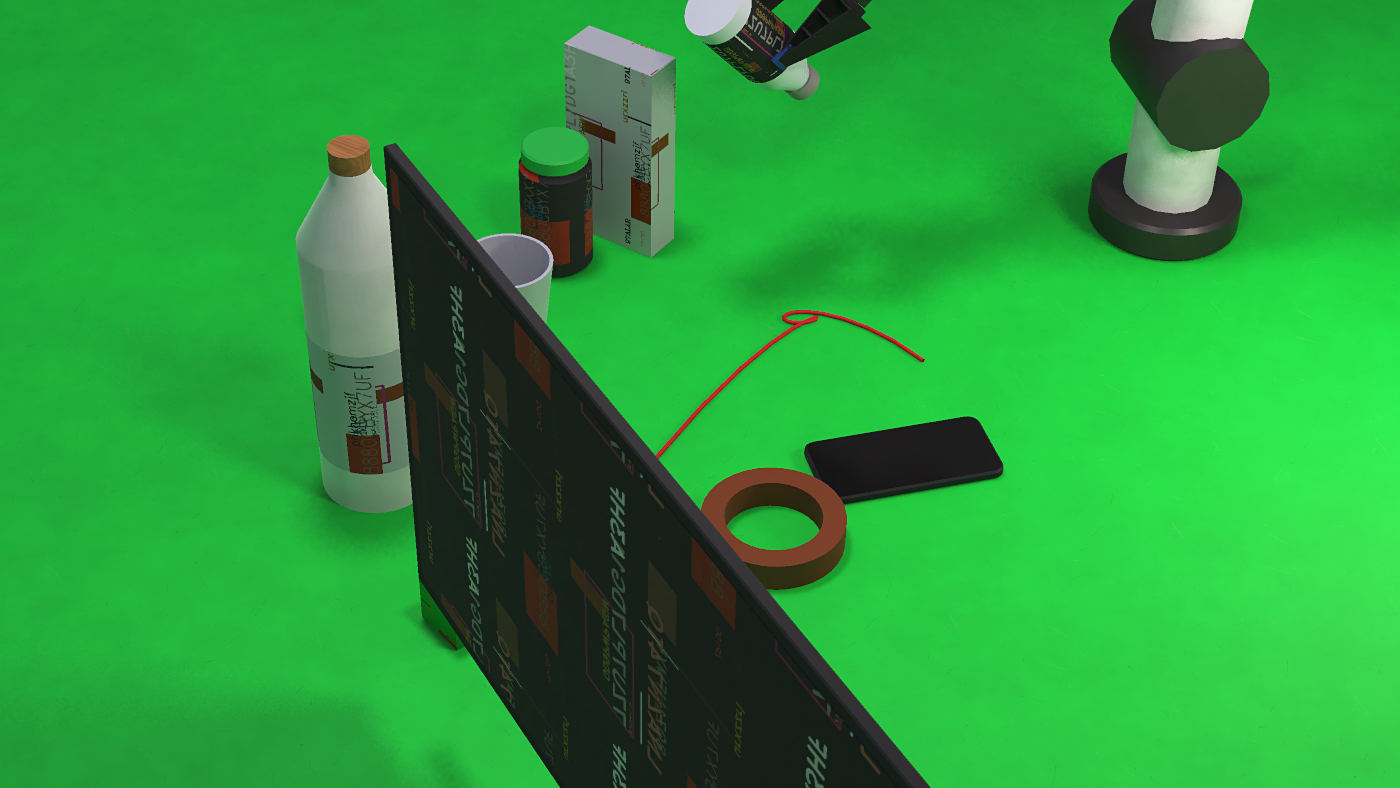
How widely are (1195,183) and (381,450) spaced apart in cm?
77.5

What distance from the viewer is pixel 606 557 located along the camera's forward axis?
1258mm

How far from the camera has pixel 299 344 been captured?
2.002 meters

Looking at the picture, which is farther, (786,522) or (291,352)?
(291,352)

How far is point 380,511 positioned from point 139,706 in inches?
10.02

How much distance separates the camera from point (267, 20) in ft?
7.901

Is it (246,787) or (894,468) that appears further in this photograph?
(894,468)

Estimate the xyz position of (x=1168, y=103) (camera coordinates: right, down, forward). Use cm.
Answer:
(39.7, -24.6, 200.9)

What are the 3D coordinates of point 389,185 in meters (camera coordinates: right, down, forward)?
(-0.183, -0.123, 1.394)

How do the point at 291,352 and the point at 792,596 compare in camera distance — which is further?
the point at 291,352

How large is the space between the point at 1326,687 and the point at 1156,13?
624mm

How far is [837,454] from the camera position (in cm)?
189.2

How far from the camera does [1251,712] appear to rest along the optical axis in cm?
169.5

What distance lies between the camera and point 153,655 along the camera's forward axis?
5.644ft

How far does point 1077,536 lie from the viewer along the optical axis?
1.834 meters

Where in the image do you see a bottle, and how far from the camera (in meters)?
(750, 43), 1.899 meters

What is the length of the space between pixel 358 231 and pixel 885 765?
787 mm

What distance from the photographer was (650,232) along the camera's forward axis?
2.087 metres
